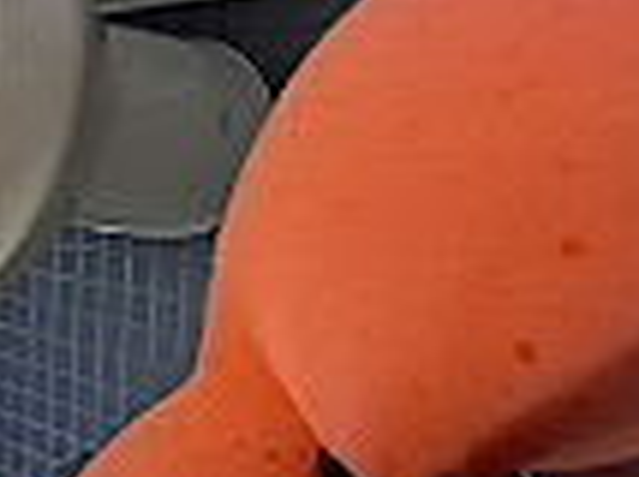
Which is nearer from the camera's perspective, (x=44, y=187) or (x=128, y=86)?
(x=44, y=187)

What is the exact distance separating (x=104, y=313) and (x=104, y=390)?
0.400 ft

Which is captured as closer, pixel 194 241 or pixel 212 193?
pixel 212 193

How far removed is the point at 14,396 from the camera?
87.6 centimetres

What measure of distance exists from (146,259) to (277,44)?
354 mm

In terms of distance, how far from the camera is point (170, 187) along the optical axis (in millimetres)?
518

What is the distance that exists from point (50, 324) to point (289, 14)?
0.615 metres

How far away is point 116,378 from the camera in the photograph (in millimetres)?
780

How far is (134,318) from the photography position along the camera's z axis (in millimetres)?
762

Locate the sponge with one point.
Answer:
(516, 199)

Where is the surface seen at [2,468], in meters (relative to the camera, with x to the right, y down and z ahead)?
(-0.565, 0.411, 0.896)

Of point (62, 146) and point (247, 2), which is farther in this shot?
point (247, 2)

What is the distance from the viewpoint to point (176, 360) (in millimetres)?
734

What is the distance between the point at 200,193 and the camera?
1.797 feet

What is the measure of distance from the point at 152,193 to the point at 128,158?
51 mm

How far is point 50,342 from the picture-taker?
834 millimetres

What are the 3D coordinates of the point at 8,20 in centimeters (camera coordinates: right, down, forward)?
(-14.5, -10.2, 23.2)

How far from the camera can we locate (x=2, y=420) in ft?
2.918
